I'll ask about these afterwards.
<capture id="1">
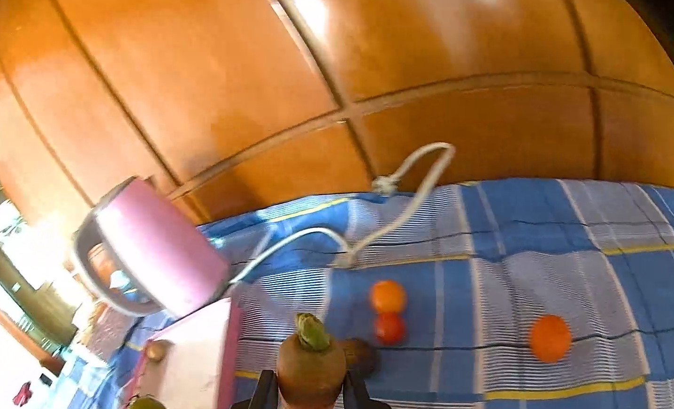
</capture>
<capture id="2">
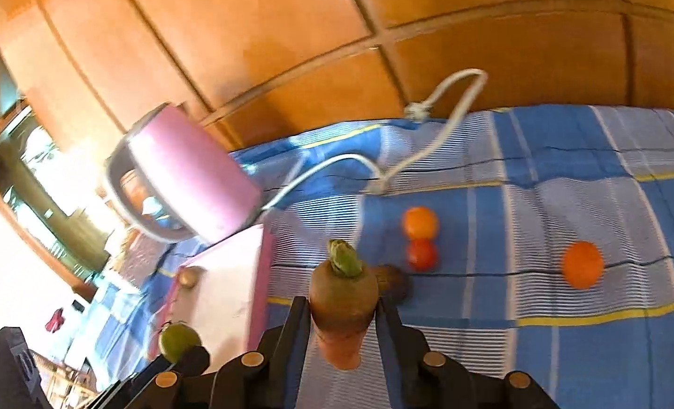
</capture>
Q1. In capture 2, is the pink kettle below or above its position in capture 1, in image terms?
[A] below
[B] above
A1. [B] above

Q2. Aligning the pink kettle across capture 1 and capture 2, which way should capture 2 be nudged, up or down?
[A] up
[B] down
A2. [B] down

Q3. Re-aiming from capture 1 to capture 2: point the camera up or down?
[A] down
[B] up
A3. [A] down

